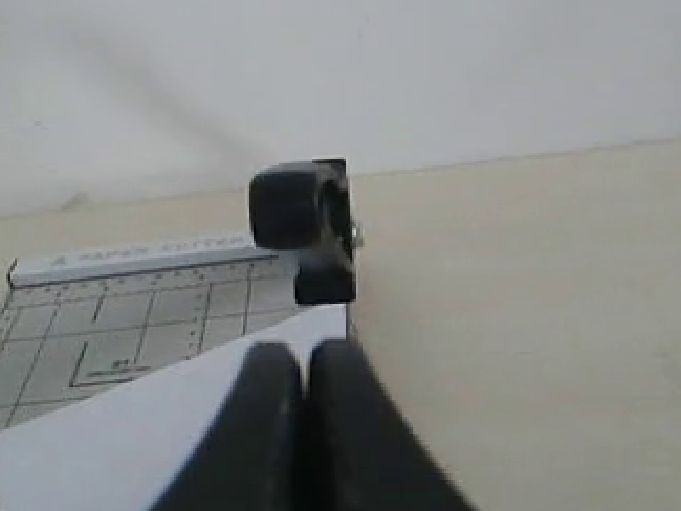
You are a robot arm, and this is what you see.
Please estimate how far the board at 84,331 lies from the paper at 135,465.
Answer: About 11cm apart.
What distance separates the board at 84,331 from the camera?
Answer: The depth is 52cm.
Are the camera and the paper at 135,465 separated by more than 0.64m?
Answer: No.
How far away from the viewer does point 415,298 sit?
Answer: 57cm.
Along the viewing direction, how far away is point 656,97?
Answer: The camera is 66cm from point 656,97.
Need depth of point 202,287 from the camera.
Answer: Its depth is about 54cm.
